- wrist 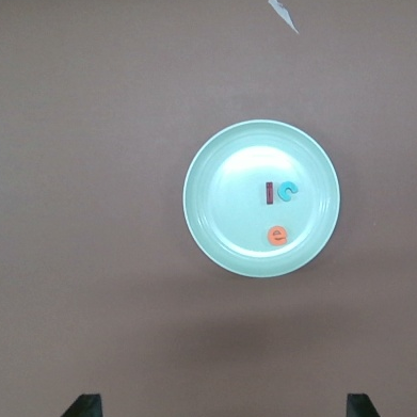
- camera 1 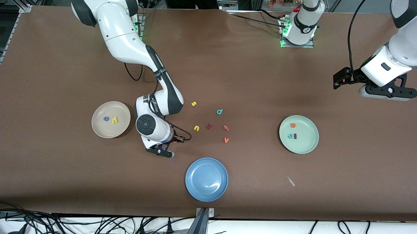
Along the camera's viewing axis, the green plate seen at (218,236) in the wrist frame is 0.539 metres out.
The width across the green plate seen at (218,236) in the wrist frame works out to 0.196 metres.
